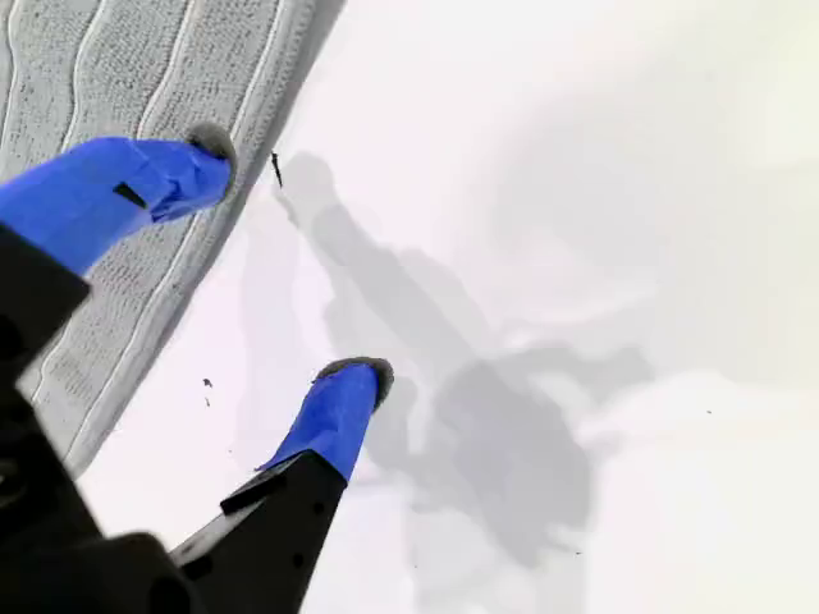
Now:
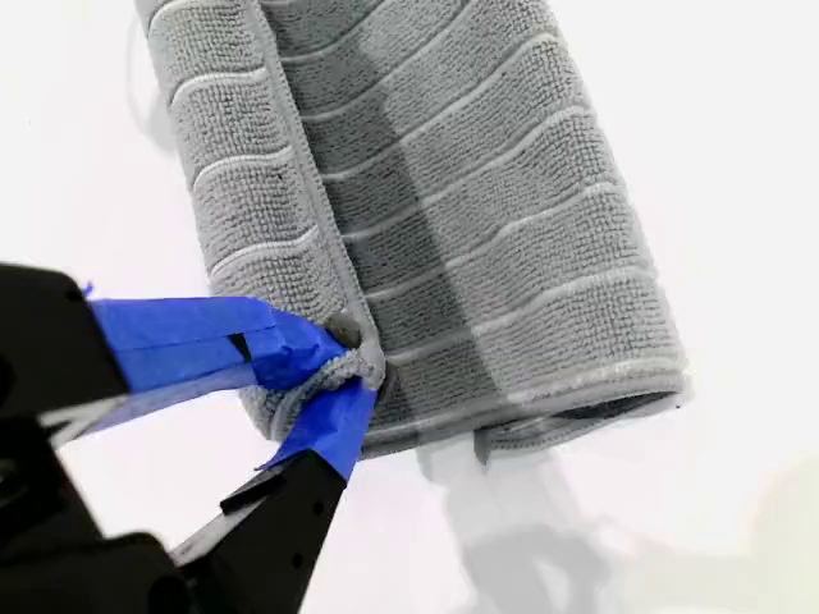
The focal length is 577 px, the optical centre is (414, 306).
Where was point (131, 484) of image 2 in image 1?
out of view
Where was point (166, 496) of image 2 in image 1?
out of view
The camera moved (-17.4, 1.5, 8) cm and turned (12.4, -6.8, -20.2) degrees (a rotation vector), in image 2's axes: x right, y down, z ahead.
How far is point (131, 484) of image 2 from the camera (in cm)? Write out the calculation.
Same point in image 1: out of view, so can't triangulate
Estimated depth ≈ 29.1 cm
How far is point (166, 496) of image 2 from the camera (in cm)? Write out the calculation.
Same point in image 1: out of view, so can't triangulate
Estimated depth ≈ 28.6 cm
